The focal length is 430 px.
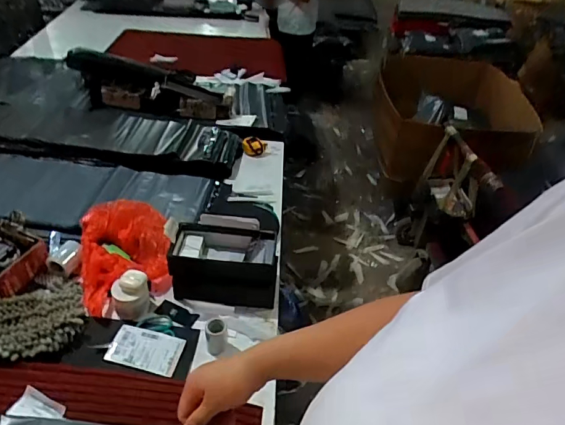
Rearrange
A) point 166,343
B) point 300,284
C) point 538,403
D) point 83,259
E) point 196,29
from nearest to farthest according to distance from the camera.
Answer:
point 538,403 < point 166,343 < point 83,259 < point 300,284 < point 196,29

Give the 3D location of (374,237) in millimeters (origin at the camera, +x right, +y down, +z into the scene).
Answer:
(486, 132, 2266)

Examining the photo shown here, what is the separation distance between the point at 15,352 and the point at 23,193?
561mm

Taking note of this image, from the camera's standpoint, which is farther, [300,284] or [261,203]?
[300,284]

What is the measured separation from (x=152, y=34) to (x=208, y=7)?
0.399 m

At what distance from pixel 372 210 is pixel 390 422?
228.8 centimetres

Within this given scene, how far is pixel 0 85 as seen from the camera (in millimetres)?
1545

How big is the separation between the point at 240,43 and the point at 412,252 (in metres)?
1.674

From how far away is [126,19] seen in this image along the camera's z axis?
2183mm

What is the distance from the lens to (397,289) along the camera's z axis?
1938 mm

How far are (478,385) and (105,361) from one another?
0.721m

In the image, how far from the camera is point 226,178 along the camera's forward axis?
125.5 cm

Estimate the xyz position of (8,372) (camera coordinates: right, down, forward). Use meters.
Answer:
(-0.448, 0.261, 0.703)

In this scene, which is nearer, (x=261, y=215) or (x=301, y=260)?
(x=261, y=215)

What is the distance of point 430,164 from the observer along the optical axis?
5.595 ft

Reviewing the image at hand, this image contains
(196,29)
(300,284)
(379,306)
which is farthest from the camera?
(196,29)

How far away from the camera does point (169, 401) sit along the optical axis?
681mm

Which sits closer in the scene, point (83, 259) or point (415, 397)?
point (415, 397)

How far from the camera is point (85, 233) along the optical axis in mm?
967

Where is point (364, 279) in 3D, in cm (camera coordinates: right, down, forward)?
(39.0, 31.7, 203.8)

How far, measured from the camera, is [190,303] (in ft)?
2.936

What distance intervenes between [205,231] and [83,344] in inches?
12.41

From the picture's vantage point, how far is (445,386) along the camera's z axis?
22.4 cm
